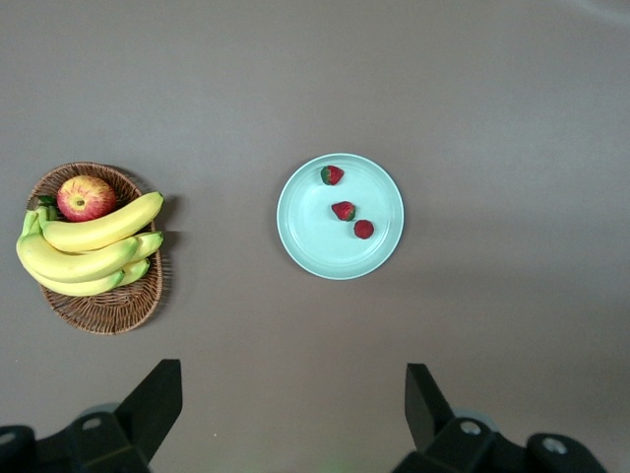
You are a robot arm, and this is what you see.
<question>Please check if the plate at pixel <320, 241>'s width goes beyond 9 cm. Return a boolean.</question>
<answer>true</answer>
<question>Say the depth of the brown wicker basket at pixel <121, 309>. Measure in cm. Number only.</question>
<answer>64.2</answer>
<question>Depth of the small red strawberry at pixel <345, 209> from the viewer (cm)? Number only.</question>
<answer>59.3</answer>
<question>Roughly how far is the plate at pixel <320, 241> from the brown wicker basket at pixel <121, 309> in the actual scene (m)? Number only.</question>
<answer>0.356</answer>
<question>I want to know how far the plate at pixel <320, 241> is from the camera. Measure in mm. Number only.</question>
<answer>626</answer>
